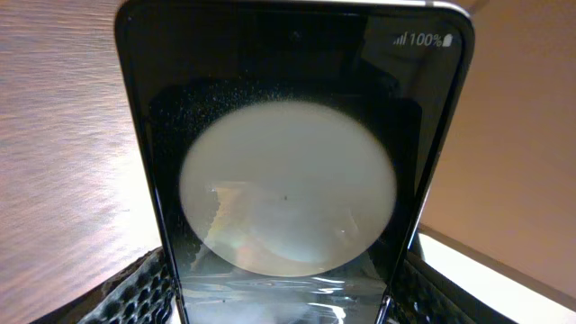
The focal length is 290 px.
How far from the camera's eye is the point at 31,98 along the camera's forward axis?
11.3cm

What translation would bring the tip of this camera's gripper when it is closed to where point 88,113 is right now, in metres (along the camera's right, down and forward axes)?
(-0.091, -0.056, 0.038)

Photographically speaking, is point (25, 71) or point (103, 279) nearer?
point (25, 71)

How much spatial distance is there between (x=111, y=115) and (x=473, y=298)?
160 mm

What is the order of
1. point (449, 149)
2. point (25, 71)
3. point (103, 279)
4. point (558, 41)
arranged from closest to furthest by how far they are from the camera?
point (25, 71), point (103, 279), point (558, 41), point (449, 149)

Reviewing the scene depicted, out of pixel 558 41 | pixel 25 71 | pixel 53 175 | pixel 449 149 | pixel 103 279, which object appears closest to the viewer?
pixel 25 71

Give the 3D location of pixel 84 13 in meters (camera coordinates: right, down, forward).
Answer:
(-0.083, -0.061, 0.118)

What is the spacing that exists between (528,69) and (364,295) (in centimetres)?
80.7

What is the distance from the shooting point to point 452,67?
2.45 inches

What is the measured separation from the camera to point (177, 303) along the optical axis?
0.097 meters

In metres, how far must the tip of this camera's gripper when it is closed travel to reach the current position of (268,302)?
0.016

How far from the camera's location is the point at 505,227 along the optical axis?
2.586ft

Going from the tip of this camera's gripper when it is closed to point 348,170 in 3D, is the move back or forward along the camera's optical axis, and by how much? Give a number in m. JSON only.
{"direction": "back", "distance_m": 0.019}

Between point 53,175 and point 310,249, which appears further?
point 53,175

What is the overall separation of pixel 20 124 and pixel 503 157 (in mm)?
910

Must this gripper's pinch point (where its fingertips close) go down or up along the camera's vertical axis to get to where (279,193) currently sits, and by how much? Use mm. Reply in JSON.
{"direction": "up", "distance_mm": 26}

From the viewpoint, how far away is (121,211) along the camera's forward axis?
170 mm

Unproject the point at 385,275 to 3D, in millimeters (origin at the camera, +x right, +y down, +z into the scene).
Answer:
(31, 36, 93)

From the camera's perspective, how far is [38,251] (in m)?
0.137

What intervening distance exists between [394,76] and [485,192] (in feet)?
2.934

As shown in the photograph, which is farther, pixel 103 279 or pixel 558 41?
pixel 558 41

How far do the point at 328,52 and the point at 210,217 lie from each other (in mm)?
53

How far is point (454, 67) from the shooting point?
6.2cm

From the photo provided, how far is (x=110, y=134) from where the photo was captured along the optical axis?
0.481ft

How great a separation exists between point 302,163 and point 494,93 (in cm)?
82.5

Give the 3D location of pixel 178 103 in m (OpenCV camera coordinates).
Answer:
(-0.025, -0.014, 0.067)

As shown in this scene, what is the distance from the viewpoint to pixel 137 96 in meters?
0.066
